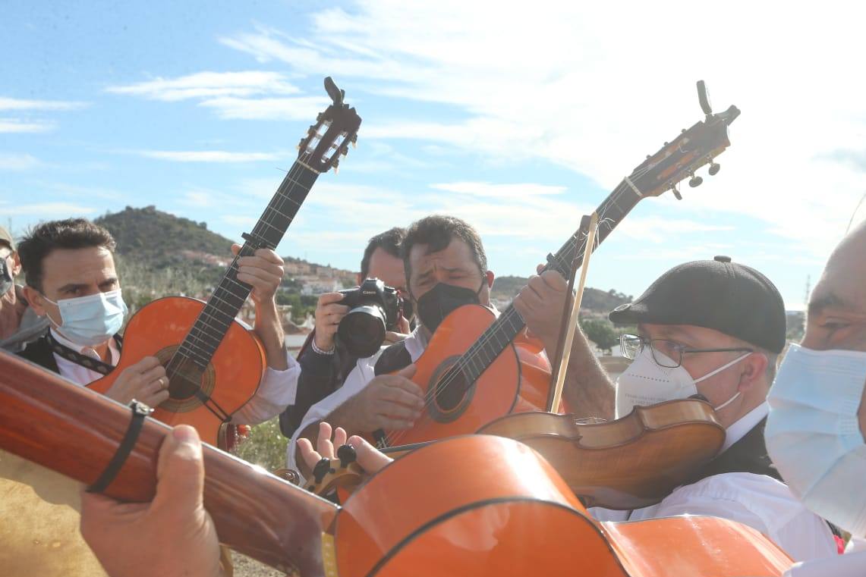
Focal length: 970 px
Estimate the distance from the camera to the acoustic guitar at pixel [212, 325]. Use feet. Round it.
about 7 ft
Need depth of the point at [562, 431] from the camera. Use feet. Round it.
about 5 ft
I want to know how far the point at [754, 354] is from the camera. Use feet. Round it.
about 5 ft
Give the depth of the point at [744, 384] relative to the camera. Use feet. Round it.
about 5 ft
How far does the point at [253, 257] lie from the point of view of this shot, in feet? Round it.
about 7 ft
